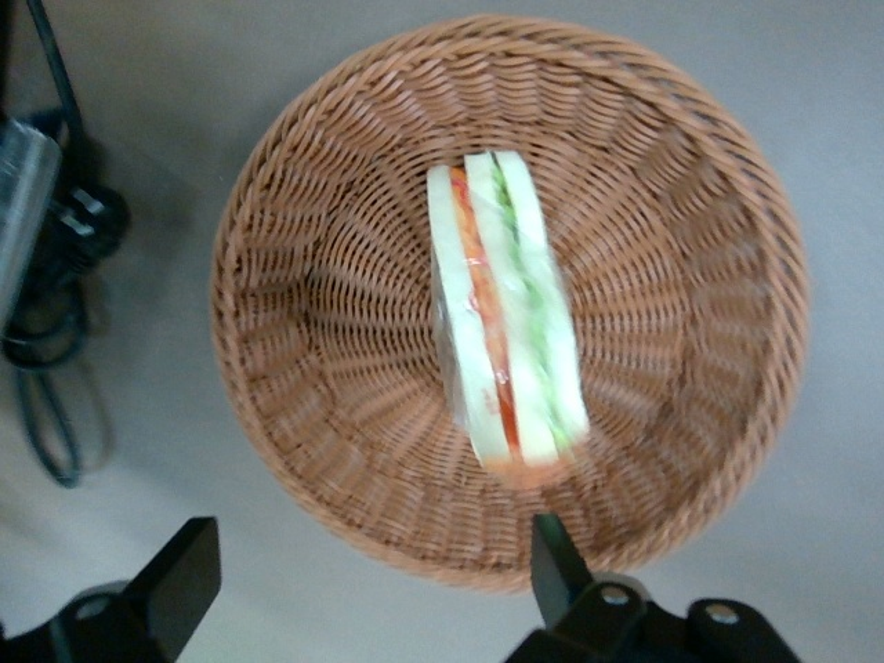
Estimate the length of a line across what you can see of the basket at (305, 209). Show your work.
Physical size ~ 28.9 cm
Opposite edges: (220, 362), (800, 240)
Apparent size = sqrt((800 - 220)**2 + (362 - 240)**2) = 593 px
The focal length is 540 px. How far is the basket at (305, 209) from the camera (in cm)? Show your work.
Distance from the camera = focal length * physical size / apparent size = 540 * 28.9 / 593 = 26.3 cm
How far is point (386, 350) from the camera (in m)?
0.32
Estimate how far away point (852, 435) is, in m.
0.30
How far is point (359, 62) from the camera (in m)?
0.24
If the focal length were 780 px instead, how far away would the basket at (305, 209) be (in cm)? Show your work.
Distance from the camera = focal length * physical size / apparent size = 780 * 28.9 / 593 = 38.0 cm
